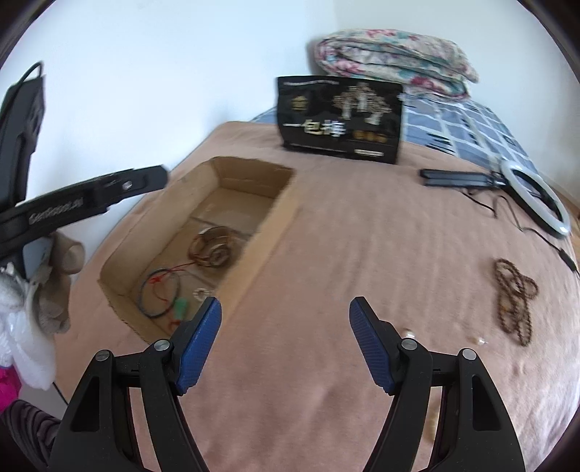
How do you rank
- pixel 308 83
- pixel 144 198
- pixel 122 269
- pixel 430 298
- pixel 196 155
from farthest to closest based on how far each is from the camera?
pixel 196 155 > pixel 144 198 > pixel 308 83 > pixel 122 269 > pixel 430 298

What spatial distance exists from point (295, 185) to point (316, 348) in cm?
18.9

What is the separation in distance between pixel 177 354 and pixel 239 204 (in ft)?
0.932

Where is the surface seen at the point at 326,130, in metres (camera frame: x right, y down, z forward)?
(0.073, -0.200, 0.362)

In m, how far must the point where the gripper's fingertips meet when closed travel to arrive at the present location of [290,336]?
0.095

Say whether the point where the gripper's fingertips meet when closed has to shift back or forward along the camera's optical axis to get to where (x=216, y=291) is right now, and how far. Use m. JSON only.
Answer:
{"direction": "forward", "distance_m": 0.049}

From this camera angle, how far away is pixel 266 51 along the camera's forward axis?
0.570m

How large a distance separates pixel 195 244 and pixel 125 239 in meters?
0.102

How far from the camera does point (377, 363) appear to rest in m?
0.072

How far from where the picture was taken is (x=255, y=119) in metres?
0.643

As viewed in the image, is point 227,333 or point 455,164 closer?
point 227,333

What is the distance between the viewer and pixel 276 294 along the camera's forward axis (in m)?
0.238

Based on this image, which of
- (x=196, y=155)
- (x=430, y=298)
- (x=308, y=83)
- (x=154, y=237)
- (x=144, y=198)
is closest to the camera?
(x=430, y=298)

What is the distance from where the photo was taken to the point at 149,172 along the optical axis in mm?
133

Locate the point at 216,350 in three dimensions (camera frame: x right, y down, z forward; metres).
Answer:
(-0.071, 0.113, 0.204)

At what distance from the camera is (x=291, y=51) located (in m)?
0.673

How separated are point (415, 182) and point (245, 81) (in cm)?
58.1

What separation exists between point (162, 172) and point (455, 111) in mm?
1032

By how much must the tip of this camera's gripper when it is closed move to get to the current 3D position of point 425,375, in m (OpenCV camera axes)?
(0.045, 0.008, -0.076)

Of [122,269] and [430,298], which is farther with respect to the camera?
[122,269]

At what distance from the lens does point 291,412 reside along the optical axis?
0.157 m

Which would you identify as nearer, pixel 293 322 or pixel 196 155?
pixel 293 322

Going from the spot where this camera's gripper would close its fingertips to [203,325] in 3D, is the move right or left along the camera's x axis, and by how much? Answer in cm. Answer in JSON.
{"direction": "left", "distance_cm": 3.7}

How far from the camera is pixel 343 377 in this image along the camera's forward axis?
0.172 m

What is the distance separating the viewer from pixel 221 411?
0.533 ft

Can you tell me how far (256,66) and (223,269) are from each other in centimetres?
68.3

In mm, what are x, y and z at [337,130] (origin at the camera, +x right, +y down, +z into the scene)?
(93, -197, 357)
